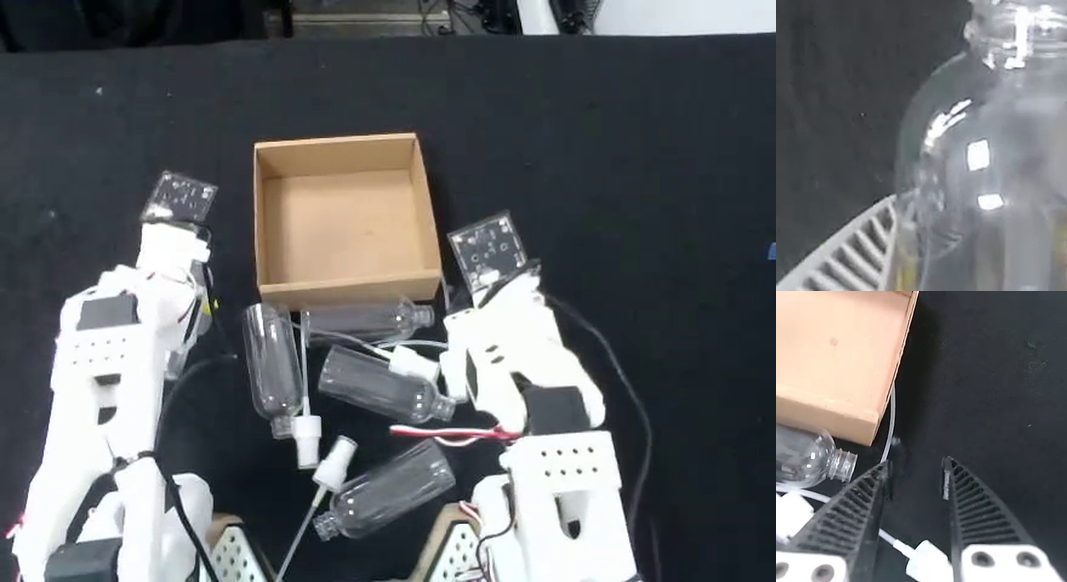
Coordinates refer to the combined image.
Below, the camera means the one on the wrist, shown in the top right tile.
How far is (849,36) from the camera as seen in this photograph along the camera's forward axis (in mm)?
191

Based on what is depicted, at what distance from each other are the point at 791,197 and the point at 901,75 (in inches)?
1.92

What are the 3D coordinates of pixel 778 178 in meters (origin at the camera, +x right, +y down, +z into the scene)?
(-0.041, 0.009, 0.200)

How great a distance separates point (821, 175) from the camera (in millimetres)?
195

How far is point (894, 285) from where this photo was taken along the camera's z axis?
10.7 cm

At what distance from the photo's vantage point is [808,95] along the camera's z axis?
0.196 metres

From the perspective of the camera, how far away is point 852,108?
19.1 cm

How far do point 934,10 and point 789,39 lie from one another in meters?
0.045

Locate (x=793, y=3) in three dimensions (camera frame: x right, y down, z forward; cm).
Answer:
(-3.7, -4.1, 19.6)

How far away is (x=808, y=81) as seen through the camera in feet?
0.641

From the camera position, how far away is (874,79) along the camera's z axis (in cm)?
18.9

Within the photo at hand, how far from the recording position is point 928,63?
0.601 feet

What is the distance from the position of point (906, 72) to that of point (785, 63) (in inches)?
1.47

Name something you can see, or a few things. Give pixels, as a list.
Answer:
- clear uncapped bottle (1026,211)
